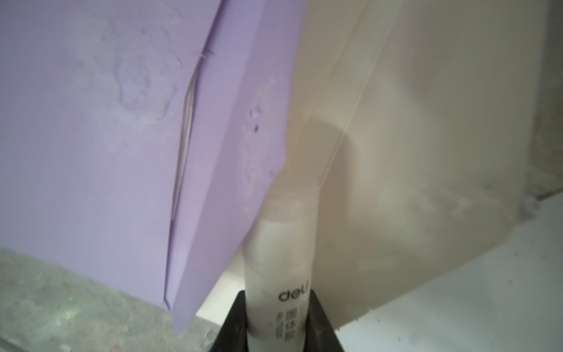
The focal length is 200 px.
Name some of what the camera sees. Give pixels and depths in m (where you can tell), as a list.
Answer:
- flat lilac paper envelope (91, 122): 0.093 m
- cream-coloured creased sheet (411, 122): 0.081 m
- white plastic glue-stick tube (281, 259)

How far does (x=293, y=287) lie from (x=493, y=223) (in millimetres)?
96

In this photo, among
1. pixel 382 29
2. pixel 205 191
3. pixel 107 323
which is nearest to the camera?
pixel 382 29

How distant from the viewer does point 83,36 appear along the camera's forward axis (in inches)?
3.27

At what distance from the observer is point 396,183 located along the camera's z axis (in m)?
0.09

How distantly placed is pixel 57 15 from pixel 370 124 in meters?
0.14

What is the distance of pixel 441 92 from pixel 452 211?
0.05 metres

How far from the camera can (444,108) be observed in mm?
78

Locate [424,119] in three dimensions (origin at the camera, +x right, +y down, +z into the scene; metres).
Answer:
(0.062, -0.027, 0.080)

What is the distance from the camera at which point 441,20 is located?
71 millimetres

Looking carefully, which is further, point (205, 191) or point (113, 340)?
point (113, 340)

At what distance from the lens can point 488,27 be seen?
7.1 centimetres

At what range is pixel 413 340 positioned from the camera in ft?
0.36

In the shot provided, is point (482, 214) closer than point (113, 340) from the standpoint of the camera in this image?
Yes

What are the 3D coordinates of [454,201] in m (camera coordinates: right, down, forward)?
(0.081, 0.005, 0.087)

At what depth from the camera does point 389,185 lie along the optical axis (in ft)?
0.29

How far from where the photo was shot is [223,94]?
3.24 inches

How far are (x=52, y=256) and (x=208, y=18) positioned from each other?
15.4cm
